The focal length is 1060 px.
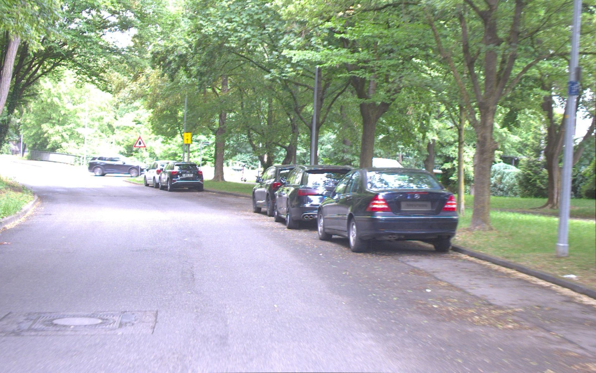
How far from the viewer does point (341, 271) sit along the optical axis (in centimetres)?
1490

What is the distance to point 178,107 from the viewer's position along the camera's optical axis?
60311mm

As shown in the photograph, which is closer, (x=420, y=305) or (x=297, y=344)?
(x=297, y=344)

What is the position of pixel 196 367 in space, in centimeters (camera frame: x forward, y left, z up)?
(794, 75, -137)

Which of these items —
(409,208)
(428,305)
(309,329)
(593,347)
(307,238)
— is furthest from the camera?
(307,238)

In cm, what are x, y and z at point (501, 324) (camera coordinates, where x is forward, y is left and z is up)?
(1004, -194, -133)

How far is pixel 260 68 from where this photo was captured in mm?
47579

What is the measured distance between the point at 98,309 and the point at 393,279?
450cm

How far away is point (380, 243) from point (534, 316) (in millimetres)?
6856

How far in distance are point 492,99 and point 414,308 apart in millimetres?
9210

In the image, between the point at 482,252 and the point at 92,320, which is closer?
the point at 92,320

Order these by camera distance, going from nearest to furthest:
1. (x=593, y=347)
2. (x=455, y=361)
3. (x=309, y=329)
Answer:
(x=455, y=361) < (x=593, y=347) < (x=309, y=329)

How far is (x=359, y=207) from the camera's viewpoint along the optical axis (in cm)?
1724

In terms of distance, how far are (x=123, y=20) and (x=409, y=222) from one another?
3916cm

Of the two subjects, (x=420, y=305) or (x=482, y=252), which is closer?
(x=420, y=305)

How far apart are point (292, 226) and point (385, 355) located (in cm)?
1684

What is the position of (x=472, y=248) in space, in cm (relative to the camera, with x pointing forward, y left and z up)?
(1793, -298, -110)

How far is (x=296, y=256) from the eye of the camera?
17.2m

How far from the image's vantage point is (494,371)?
25.5 feet

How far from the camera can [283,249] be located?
1864 cm

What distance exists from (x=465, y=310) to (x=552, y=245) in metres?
7.10

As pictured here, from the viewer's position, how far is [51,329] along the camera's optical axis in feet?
31.5

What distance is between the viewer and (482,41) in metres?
22.2
